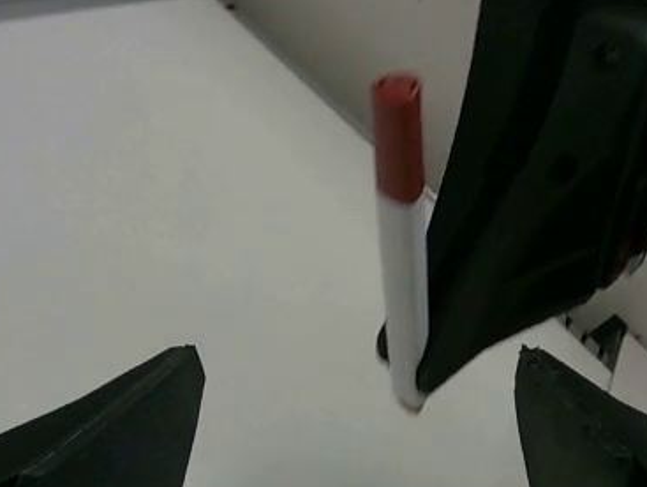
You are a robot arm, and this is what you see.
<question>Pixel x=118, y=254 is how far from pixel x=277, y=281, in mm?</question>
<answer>140</answer>
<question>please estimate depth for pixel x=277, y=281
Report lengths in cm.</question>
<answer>62.4</answer>
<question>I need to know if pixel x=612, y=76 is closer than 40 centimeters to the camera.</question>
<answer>Yep.</answer>
